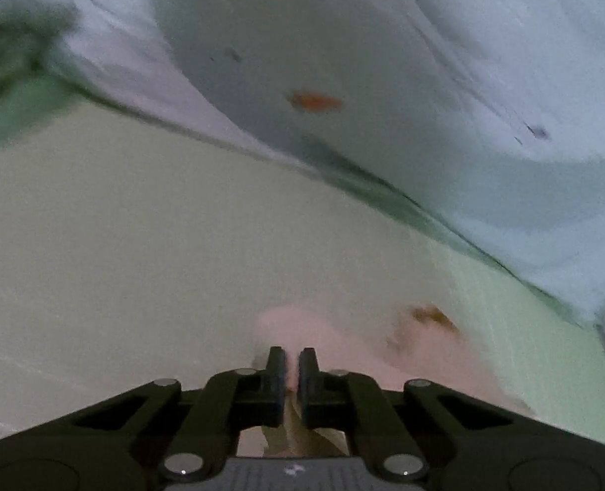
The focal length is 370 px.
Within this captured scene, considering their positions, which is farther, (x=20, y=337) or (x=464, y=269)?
(x=464, y=269)

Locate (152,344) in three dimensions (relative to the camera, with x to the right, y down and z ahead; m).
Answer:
(-0.112, 0.074, 0.256)

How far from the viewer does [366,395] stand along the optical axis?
0.278 ft

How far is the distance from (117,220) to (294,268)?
179 mm

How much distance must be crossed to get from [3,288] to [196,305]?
0.166 meters

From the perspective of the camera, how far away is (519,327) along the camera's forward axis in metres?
0.488

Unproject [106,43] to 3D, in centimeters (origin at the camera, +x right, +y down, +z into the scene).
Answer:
(-23.9, -25.5, 36.6)

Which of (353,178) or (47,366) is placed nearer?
(47,366)

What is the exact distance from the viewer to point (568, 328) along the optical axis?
562 mm

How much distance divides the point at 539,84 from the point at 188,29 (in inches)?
16.59

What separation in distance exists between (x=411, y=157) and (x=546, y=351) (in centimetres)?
37.1

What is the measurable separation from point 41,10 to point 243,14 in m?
0.232

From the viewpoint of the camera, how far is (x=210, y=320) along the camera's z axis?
0.292 m

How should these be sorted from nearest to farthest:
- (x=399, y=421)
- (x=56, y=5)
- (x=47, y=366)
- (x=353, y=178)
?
(x=399, y=421), (x=47, y=366), (x=56, y=5), (x=353, y=178)

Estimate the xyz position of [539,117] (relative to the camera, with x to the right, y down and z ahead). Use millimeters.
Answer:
(296, -161, 376)

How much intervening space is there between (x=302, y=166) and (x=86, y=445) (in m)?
0.463

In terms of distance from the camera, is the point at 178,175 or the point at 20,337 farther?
the point at 178,175

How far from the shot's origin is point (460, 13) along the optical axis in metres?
0.309

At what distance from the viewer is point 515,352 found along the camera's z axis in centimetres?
44.0

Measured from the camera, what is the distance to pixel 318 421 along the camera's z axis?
90mm

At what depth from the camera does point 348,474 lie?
54 mm

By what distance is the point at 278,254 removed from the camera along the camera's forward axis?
375 mm

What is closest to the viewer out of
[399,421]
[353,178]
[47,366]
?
[399,421]
